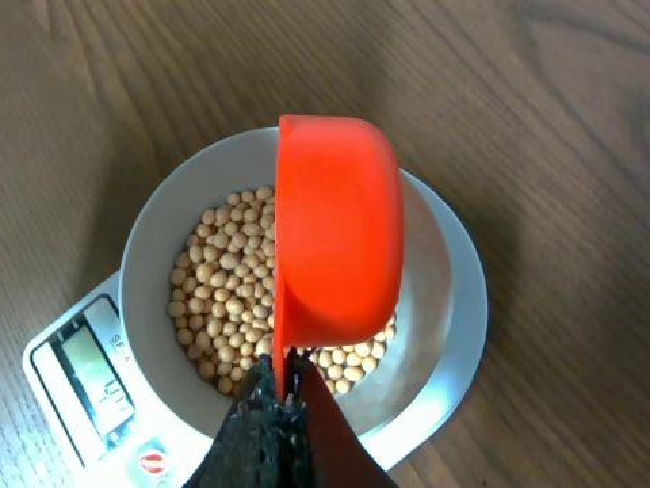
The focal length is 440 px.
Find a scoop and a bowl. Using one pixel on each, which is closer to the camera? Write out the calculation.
Scoop: pixel (337, 241), depth ≈ 9.0 cm
Bowl: pixel (233, 167), depth ≈ 18.3 cm
Comparison: 9.0 < 18.3
Answer: scoop
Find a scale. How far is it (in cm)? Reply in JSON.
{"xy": [121, 449], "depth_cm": 20.9}
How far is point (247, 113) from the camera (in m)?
0.27
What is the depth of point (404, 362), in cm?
16.4
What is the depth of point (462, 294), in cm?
19.1
